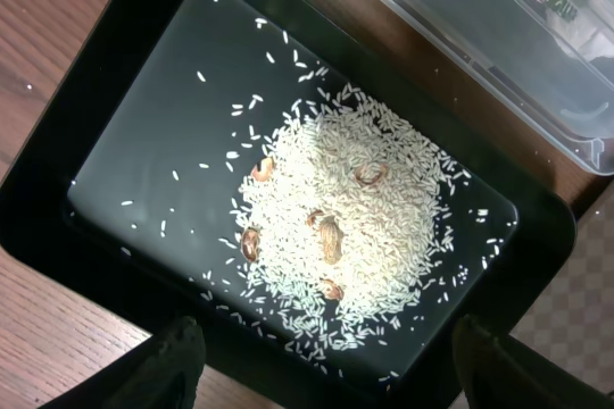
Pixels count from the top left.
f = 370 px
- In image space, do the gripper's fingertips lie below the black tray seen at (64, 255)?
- Yes.
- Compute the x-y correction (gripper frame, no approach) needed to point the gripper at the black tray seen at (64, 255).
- Left 14.5 cm, down 4.2 cm.
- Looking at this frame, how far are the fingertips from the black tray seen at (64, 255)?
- 18.0 cm.
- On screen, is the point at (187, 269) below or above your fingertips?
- Above.
